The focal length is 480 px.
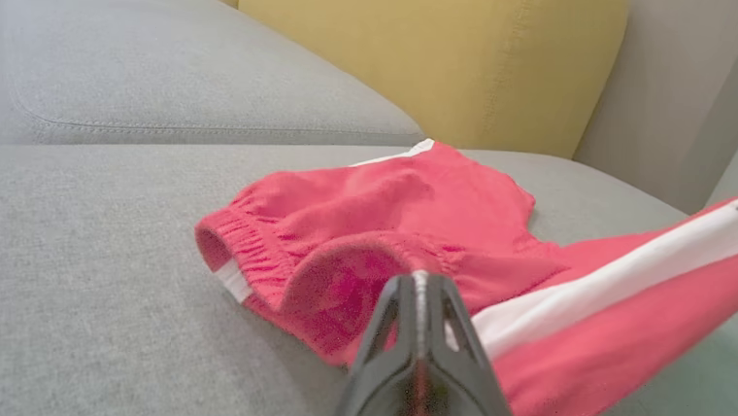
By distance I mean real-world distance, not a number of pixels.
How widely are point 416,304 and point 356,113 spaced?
2.151 feet

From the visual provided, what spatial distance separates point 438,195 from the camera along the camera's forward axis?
367mm

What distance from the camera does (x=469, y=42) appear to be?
2.542ft

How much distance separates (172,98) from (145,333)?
0.447m

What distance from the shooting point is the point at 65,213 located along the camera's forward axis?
0.892 ft

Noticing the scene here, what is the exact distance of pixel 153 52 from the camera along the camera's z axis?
68.6cm

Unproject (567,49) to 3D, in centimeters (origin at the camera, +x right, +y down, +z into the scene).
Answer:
(32.2, -25.8, 76.2)

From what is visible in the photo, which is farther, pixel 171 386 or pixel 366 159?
pixel 366 159

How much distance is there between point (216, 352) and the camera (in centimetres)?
20.0

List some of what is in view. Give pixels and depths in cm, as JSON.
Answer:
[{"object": "red shorts", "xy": [381, 217], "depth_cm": 30.4}, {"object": "yellow backrest", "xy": [429, 13], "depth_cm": 84.6}]

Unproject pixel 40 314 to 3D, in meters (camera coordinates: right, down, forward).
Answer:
(-0.133, 0.044, 0.200)

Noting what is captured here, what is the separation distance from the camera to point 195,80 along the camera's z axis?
0.640m

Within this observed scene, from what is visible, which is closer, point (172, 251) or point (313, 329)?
point (313, 329)

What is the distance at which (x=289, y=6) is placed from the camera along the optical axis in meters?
1.283

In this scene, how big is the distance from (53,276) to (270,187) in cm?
10.9

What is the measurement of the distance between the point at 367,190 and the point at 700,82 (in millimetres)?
754

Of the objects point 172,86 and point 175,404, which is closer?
point 175,404

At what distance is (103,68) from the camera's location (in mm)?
610
